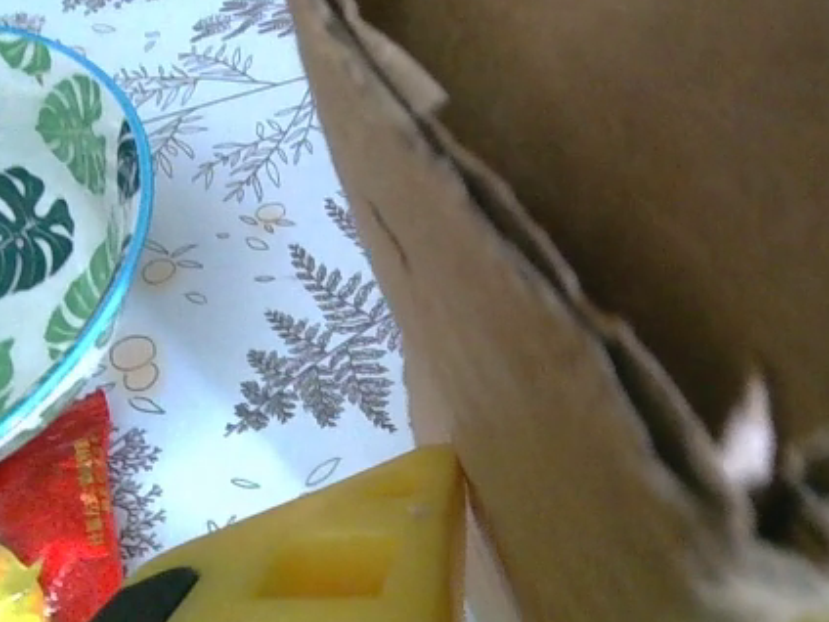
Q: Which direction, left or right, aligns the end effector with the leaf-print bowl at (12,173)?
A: left
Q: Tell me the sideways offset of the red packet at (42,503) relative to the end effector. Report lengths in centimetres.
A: 10.0 centimetres left
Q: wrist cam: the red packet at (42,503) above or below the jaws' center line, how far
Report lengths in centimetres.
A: 5.6 centimetres down
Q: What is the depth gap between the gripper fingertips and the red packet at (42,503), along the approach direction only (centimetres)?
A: 4.7 centimetres
